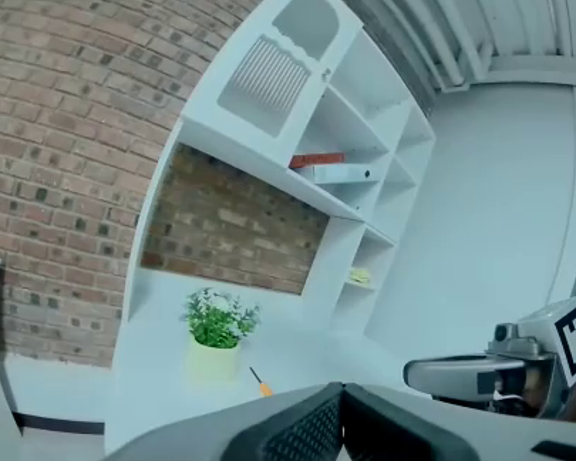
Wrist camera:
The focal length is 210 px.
How much further from the camera does the surface at (425,111) appear to be than the screwdriver at (263,387)? Give it in cm. Number only.
=> 102.8
How much further from the camera does the surface at (285,221) appear to be than the surface at (278,387)? Give it in cm. Number only.
=> 60.2
How much further from the camera does the surface at (305,256) appear to be than the surface at (258,414)? Give it in cm. Number only.
=> 104.1
What depth does the camera see the surface at (390,259) at? Give it in cm. Number only.
=> 97.9
Say the depth of the surface at (302,273). Give it in cm. Number only.
=> 110.8
The screwdriver at (263,387) to the surface at (302,273), how far? Give it in cm. Number only.
=> 73.6
Distance, the surface at (390,259) to the surface at (305,256)? Give it in cm. Number only.
=> 43.6
